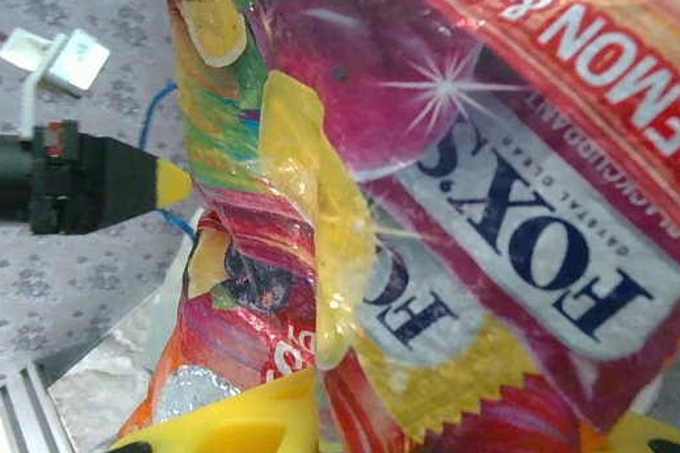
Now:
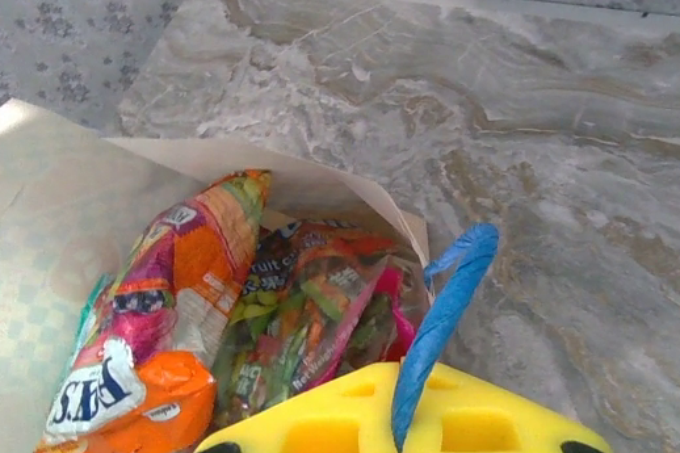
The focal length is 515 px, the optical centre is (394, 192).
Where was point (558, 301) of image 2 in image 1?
out of view
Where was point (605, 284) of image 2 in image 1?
out of view
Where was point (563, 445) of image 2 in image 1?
on the gripper
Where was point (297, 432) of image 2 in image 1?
on the gripper
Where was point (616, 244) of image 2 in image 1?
out of view
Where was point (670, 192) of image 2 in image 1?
out of view
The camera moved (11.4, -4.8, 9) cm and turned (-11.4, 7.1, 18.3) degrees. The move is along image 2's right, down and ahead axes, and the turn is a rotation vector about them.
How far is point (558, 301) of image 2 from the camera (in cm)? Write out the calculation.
In image 1: out of view, so can't triangulate
Depth by eye ≈ 40.2 cm
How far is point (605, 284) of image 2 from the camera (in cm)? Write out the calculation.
In image 1: out of view, so can't triangulate
Depth by eye ≈ 39.6 cm
